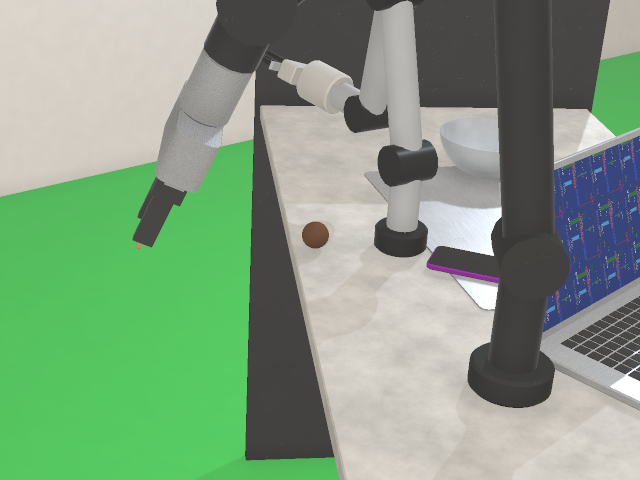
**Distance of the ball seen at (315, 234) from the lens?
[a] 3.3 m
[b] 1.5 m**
b

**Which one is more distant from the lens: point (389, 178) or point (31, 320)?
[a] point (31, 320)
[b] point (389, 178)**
a

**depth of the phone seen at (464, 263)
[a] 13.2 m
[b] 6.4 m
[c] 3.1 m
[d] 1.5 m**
d

